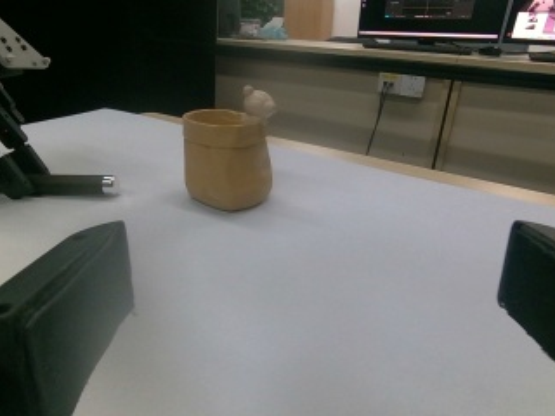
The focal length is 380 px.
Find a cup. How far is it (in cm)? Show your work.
Position in the image: (228, 177)
Edges: (184, 161), (269, 158)
Size in the image = sqrt((269 - 184)^2 + (161 - 158)^2) = 85 px
True size: about 7.8 cm
Distance = focal length * true size / size in the image = 380 * 7.8 / 85 = 34.9 cm
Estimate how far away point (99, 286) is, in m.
0.073
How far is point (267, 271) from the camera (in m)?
0.265
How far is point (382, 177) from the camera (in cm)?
43.4
